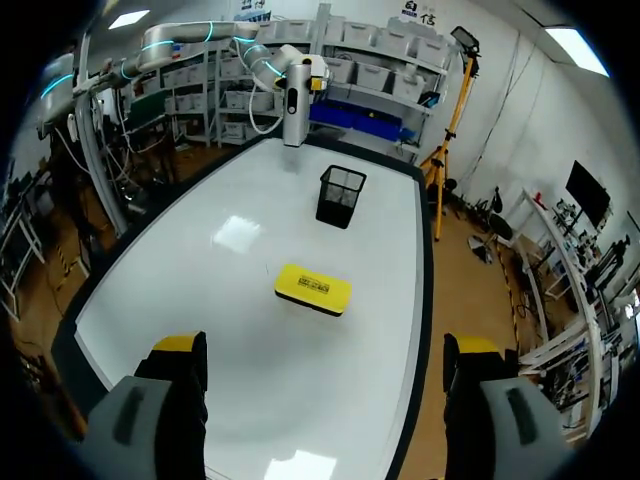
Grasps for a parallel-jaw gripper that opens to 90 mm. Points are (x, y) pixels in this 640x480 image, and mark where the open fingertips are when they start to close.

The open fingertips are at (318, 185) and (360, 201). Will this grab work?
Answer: Yes

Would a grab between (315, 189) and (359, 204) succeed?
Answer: Yes

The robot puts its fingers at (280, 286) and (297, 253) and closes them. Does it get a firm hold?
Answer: No

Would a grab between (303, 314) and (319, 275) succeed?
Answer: Yes

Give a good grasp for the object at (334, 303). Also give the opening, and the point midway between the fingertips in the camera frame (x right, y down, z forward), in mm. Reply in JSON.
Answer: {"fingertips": [[296, 316], [315, 270]], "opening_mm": 88, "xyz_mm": [-28, 72, 317]}

